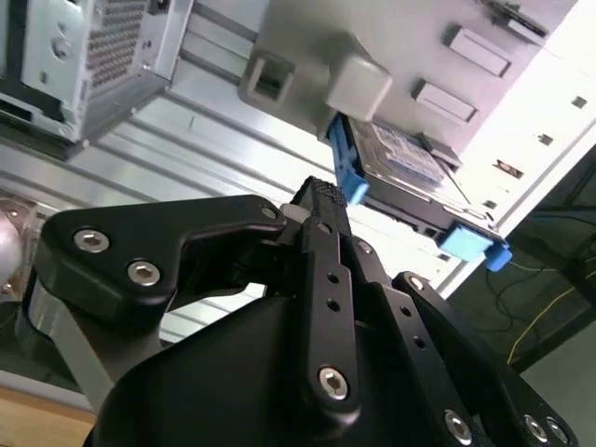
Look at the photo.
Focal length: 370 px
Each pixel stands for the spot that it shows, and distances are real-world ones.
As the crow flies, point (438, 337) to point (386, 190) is 5 inches.
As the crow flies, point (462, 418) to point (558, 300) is 71 inches.
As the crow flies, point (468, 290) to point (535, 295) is 11 inches.
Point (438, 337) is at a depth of 4 inches.
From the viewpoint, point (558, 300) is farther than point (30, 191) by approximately 44 inches.
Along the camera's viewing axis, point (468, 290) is 59 inches out.
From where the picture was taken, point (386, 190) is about 8 inches away.
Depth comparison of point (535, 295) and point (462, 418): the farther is point (535, 295).
